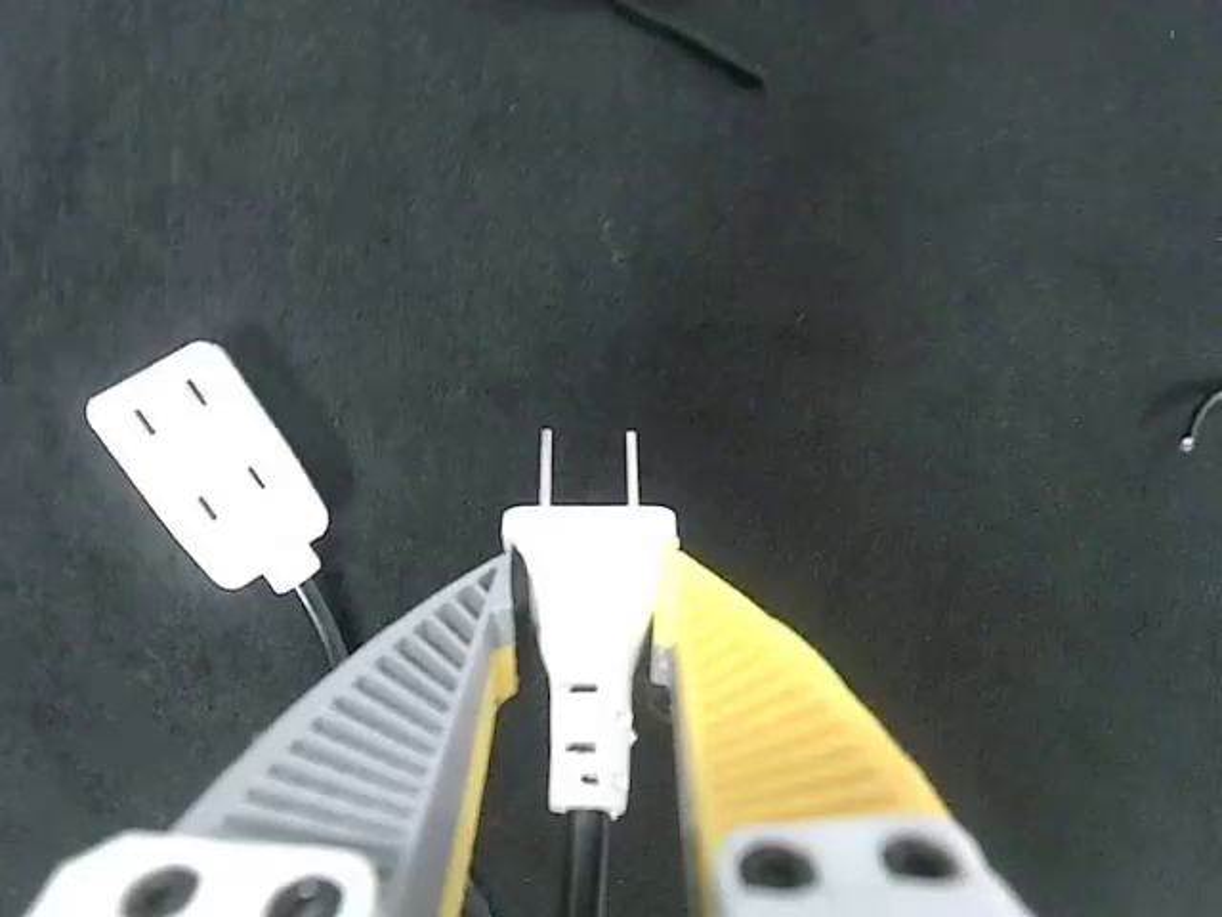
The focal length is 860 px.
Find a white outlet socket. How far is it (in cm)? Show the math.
Pixel: (207, 488)
Opposite edges: (144, 369), (293, 586)
Span in pixels = √((293 - 144)² + (586 - 369)²) = 263 px
Real span ≈ 5.8 cm
Depth = focal length × real span / span in pixels = 860 × 5.8 / 263 = 19.0 cm
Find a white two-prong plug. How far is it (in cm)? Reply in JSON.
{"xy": [587, 537], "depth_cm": 12.8}
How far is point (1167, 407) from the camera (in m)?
0.29
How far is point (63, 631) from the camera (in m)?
0.20
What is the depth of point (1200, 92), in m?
0.29
